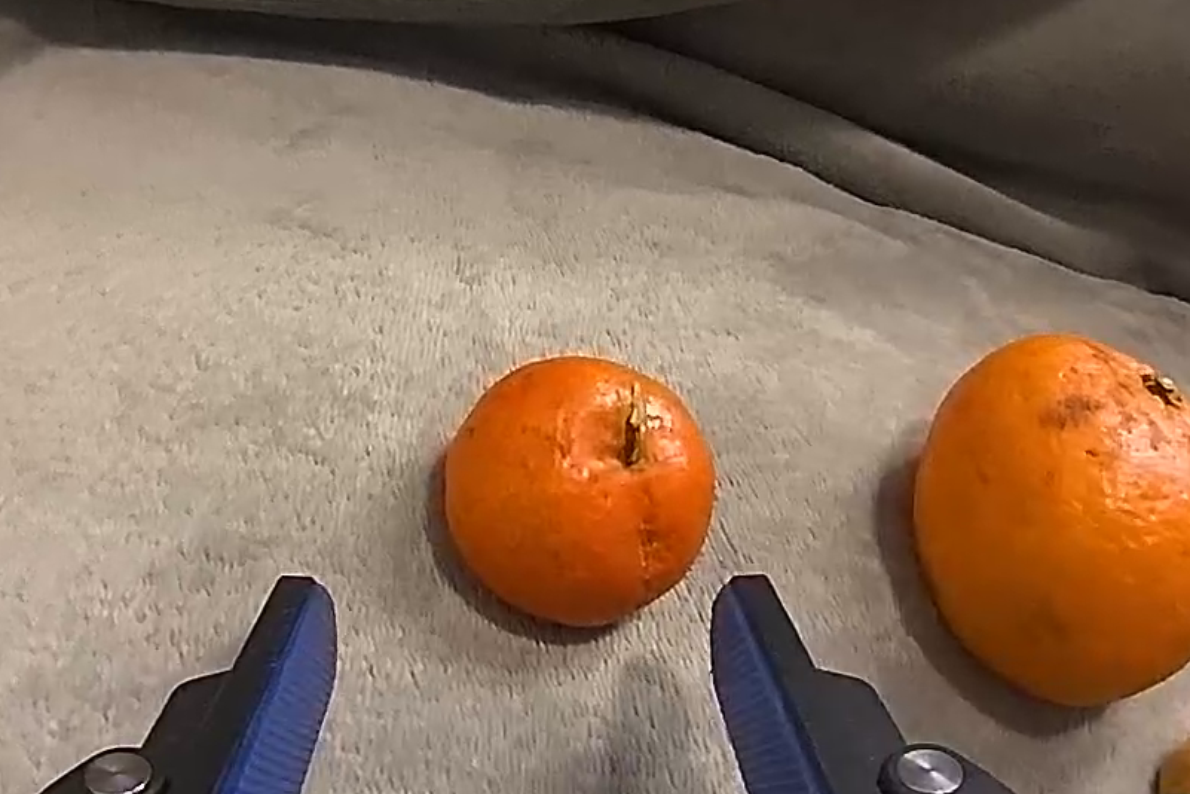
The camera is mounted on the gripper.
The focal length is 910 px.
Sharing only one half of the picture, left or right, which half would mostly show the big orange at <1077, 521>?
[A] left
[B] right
B
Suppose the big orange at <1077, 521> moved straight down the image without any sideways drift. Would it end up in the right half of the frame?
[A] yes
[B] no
A
